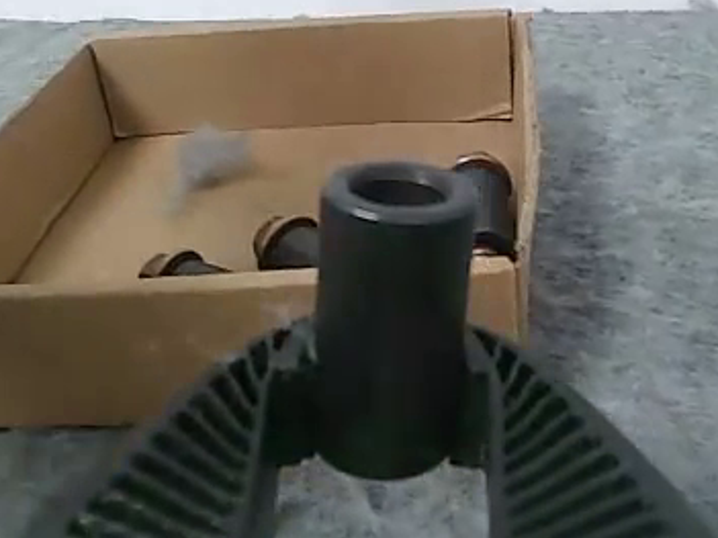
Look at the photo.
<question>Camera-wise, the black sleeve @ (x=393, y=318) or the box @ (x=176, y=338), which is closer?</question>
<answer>Should be the black sleeve.</answer>
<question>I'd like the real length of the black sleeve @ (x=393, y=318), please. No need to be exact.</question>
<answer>It's 4 cm long.</answer>
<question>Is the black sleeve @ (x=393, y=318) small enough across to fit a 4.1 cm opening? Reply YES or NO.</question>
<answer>YES.</answer>
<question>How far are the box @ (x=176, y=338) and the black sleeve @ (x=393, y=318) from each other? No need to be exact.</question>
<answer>Roughly 12 cm.</answer>
